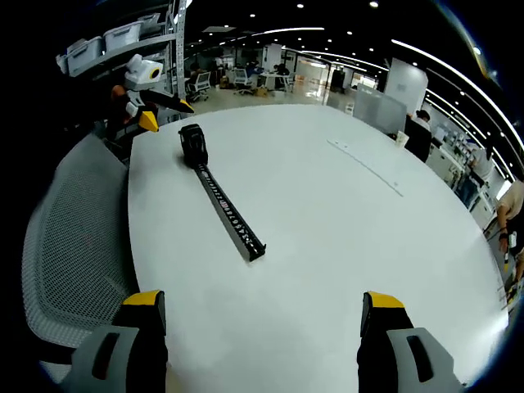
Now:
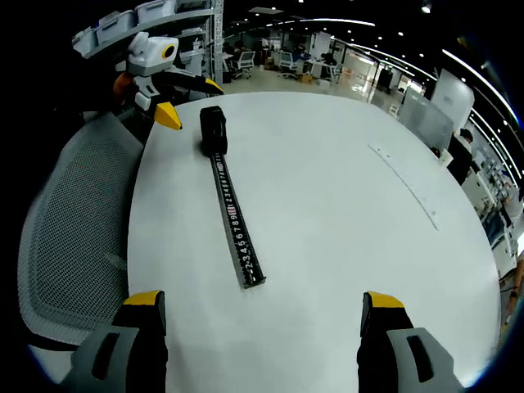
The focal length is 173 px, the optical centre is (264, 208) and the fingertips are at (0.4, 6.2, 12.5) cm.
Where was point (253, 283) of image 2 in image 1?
[257, 257]
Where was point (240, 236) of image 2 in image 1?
[237, 224]
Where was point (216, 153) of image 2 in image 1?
[199, 164]
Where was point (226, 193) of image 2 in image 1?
[216, 193]
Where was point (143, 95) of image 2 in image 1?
[133, 104]
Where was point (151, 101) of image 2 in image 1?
[138, 109]
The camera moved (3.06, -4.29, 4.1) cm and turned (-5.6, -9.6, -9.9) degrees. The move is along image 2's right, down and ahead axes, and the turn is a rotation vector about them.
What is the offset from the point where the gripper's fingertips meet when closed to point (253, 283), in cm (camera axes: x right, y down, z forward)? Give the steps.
In image 1: (257, 257)
Lens distortion: too large to triangulate
Estimated depth ≈ 17.6 cm
Right of the camera ≈ -1.2 cm
Down from the camera ≈ 8.2 cm
From the fingertips = (right, down, depth) − fingertips = (-1.2, 8.2, 17.6) − (0.4, 6.2, 12.5) = (-1.6, 2.0, 5.1) cm
Is that point where the fingertips would close? no
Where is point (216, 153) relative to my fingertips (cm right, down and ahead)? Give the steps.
In image 1: (199, 164)
Lens distortion: too large to triangulate
Estimated depth ≈ 30.8 cm
Right of the camera ≈ -9.0 cm
Down from the camera ≈ -10.4 cm
From the fingertips = (right, down, depth) − fingertips = (-9.0, -10.4, 30.8) − (0.4, 6.2, 12.5) = (-9.4, -16.6, 18.3) cm
Is that point where the fingertips would close? no
